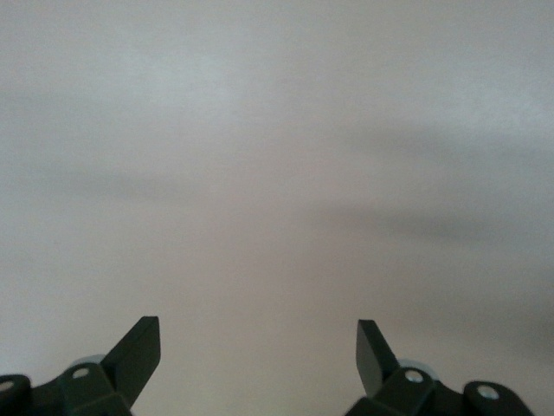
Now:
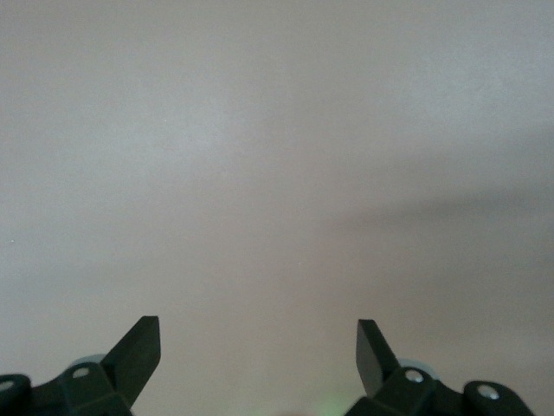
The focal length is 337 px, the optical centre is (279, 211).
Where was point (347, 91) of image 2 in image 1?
[405, 131]
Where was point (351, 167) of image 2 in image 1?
[378, 227]
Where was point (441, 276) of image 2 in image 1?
[442, 376]
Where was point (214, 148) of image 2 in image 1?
[212, 155]
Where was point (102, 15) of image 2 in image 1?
out of view
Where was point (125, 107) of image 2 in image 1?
[108, 68]
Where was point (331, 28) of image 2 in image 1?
[411, 40]
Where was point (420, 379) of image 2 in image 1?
on the gripper
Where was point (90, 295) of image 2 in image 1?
[22, 284]
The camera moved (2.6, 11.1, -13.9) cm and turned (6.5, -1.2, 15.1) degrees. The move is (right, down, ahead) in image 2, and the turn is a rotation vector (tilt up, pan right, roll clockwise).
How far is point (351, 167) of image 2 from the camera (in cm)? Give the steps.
In image 1: (378, 227)
Lens distortion: small
Without the rotation = (378, 227) rotated by (-6.5, 1.2, -15.1) degrees = (392, 238)
Parallax in y = 238 - 167 = 71 px
Pixels from centre = 238 - 211 = 27 px
Depth = (focal length × move down - pixels from centre × move ahead) / parallax = (337 × 11.1 - 27 × (-13.9)) / 71 = (3740.7 - (-375.3)) / 71 = 4116 / 71 = 58.0 cm
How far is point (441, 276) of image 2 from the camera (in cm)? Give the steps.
In image 1: (442, 376)
Lens distortion: small
Without the rotation = (442, 376) rotated by (-6.5, 1.2, -15.1) degrees = (506, 374)
Parallax in y = 374 - 276 = 98 px
Pixels from centre = 374 - 211 = 163 px
Depth = (focal length × move down - pixels from centre × move ahead) / parallax = (337 × 11.1 - 163 × (-13.9)) / 98 = (3740.7 - (-2265.7)) / 98 = 6006.4 / 98 = 61.3 cm
